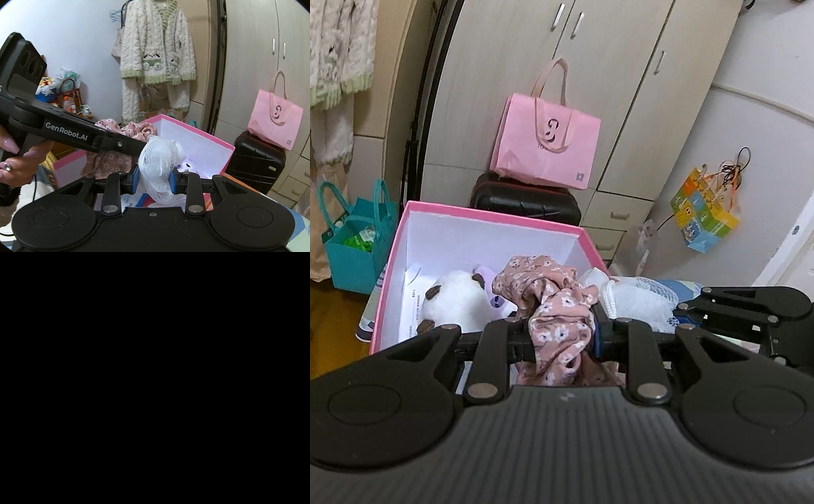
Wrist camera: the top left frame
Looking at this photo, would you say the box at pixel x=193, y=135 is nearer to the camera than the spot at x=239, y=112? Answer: Yes
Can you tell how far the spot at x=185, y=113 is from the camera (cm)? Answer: 130.1 cm or so.
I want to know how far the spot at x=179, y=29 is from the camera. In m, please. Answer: Somewhere near 0.801 m.
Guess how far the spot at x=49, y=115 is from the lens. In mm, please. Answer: I'd say 89 mm.
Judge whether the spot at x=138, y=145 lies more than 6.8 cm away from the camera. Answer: Yes
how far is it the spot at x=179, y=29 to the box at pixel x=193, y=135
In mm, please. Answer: ~884 mm
